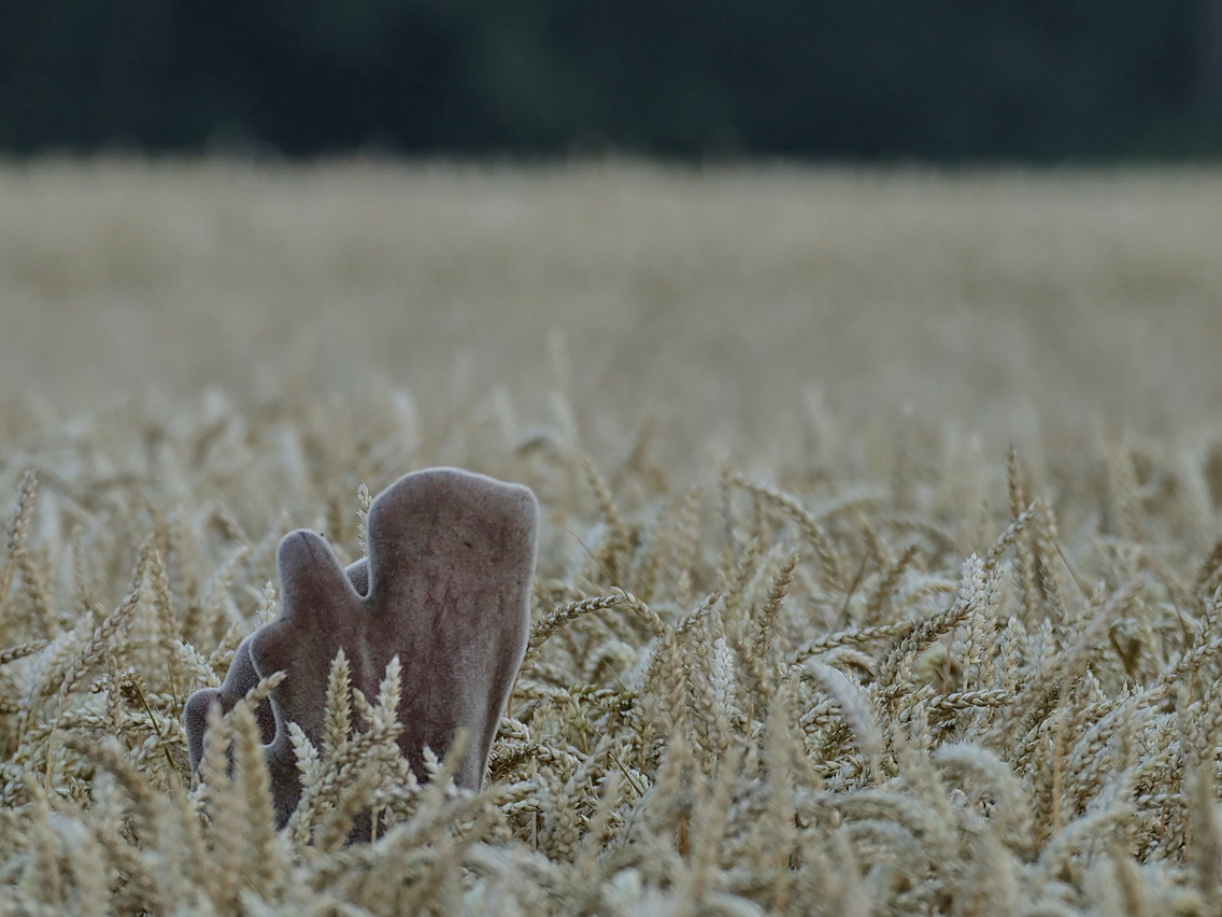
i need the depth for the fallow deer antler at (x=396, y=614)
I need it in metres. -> 1.47 meters
